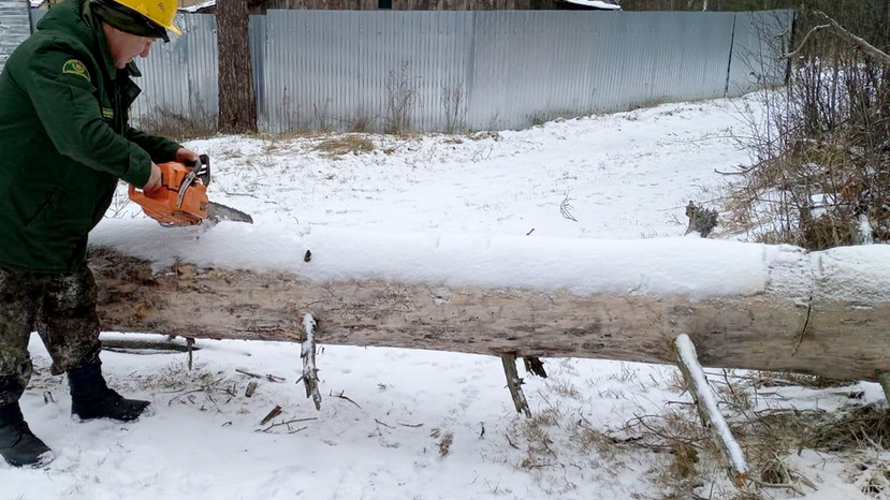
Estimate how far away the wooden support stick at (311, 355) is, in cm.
263.3
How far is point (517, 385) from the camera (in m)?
2.79
